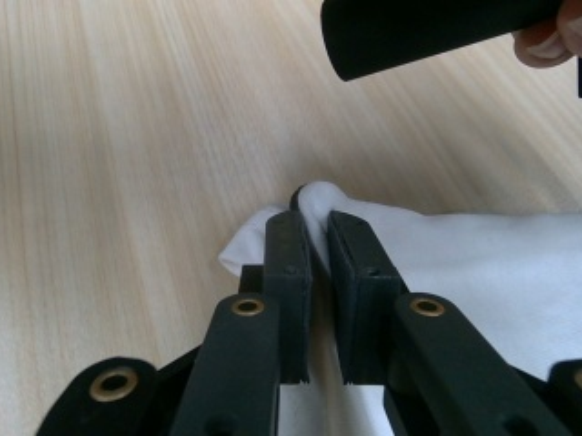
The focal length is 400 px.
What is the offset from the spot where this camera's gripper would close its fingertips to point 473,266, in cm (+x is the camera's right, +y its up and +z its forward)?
(4.8, -0.7, 0.2)

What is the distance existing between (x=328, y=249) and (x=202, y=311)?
0.041 m

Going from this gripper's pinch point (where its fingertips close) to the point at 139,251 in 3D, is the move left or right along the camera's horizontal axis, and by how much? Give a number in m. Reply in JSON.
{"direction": "left", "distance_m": 0.050}

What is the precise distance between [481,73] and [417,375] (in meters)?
0.177

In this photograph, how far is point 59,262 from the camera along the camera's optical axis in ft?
0.359

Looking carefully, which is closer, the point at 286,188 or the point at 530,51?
the point at 530,51

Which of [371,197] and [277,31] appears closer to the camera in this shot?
[371,197]

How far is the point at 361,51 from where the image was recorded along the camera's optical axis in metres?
0.104

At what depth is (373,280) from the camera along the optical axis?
2.91 inches

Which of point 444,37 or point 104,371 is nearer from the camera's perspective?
point 104,371

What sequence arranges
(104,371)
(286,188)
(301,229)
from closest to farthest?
(104,371)
(301,229)
(286,188)

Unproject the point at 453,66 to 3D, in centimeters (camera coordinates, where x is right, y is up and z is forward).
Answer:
(7.8, 7.3, 19.1)

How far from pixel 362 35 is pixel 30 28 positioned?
13.7 centimetres

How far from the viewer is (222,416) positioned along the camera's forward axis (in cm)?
4.7

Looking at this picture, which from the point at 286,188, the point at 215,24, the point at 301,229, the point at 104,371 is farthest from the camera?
the point at 215,24

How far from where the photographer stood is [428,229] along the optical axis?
0.119 m

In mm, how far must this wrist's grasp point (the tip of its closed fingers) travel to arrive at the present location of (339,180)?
38

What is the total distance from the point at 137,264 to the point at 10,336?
0.036 metres

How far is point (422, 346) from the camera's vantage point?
0.060 meters

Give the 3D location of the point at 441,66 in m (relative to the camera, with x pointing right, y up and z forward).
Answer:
(0.071, 0.072, 0.190)

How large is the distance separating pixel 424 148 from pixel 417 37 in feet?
0.220

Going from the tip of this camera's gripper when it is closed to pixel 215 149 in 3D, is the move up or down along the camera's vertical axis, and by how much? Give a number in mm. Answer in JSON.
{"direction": "up", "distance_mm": 31}

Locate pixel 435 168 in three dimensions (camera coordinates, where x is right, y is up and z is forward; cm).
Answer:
(5.6, 1.9, 15.5)

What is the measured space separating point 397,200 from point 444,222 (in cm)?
2.4

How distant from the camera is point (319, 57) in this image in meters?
0.177

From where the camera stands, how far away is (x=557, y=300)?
11.0 cm

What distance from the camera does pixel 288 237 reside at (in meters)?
0.090
